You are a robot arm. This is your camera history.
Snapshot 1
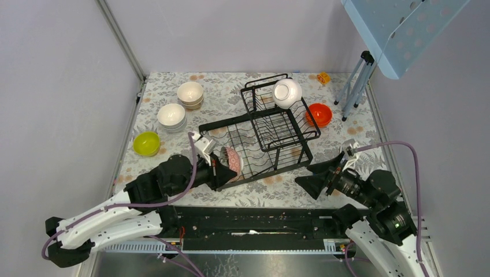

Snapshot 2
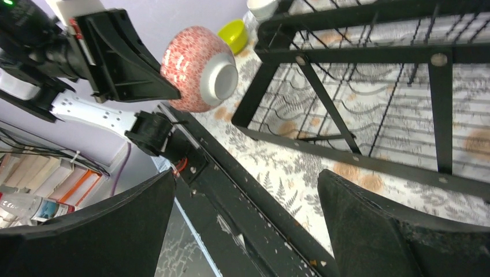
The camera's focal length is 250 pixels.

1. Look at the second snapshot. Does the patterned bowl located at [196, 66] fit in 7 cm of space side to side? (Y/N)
N.
